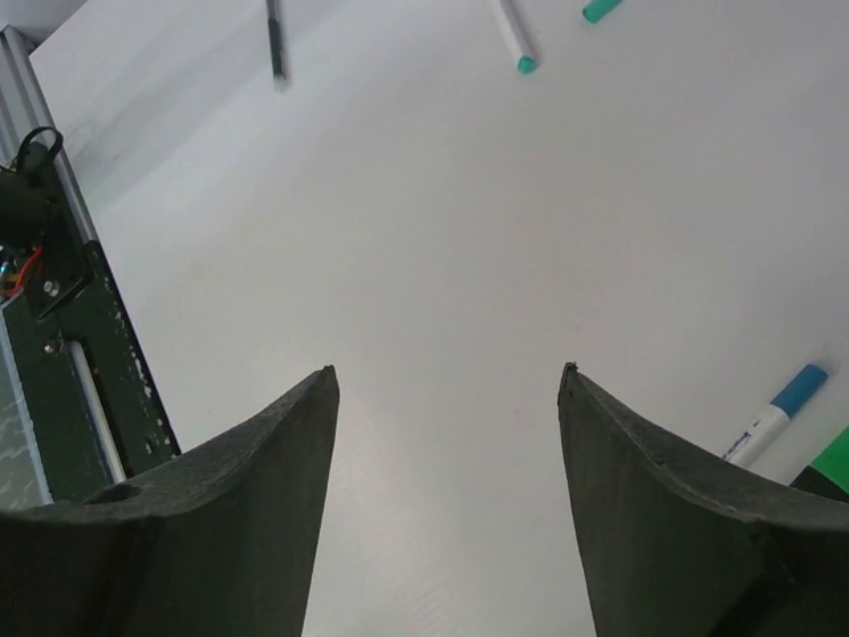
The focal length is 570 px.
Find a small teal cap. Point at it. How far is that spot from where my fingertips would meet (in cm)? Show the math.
Where the fingertips would meet: at (448, 383), depth ≈ 14.9 cm
Small teal cap: at (791, 398), depth ≈ 30.3 cm
Ahead = object depth - fingertip depth = 30.3 - 14.9 = 15.4 cm
Right of the fingertips ≈ 18.1 cm
Down from the fingertips ≈ 2.6 cm
Total distance = √(ahead² + right² + down²) = √(15.4² + 18.1² + 2.6²) = 23.9 cm
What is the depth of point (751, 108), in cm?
35.6
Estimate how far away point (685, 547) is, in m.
0.07
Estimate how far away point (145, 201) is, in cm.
52.3
